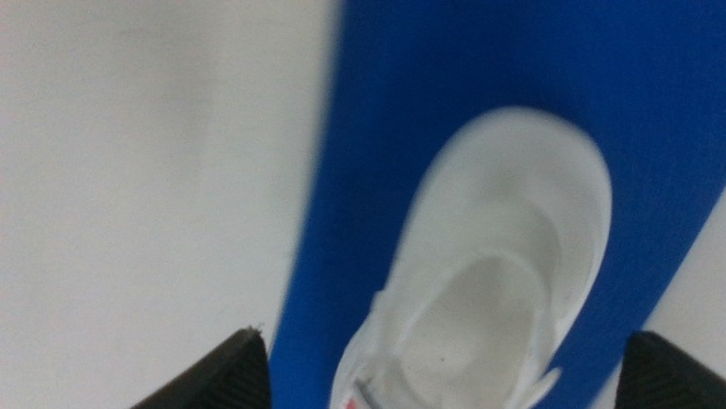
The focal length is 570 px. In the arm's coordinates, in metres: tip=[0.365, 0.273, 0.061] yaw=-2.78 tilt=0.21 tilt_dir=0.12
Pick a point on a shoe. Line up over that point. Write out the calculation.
Shoe: at (491, 287)
Where the gripper would land: (463, 293)
Error right in the image ≈ 0.007 m
Error up in the image ≈ 0.003 m
Image right, in the arm's axes = (cos(yaw), sin(yaw)) = (cos(-2.78), sin(-2.78)) = (-0.935, -0.354)
Image up, in the arm's axes = (-sin(yaw), cos(yaw)) = (0.354, -0.935)
Move = error right × image right + error up × image up = 0.007 × (-0.935, -0.354) + 0.003 × (0.354, -0.935) = (-0.005, -0.005) m
Goal = tip + move = (0.365, 0.273) + (-0.005, -0.005) = (0.360, 0.268) m
Distance to move = √((-0.005)² + (-0.005)²) = 0.007 m
Lined up to begin with (within 0.02 m)? 0.007 < 0.02, so yes
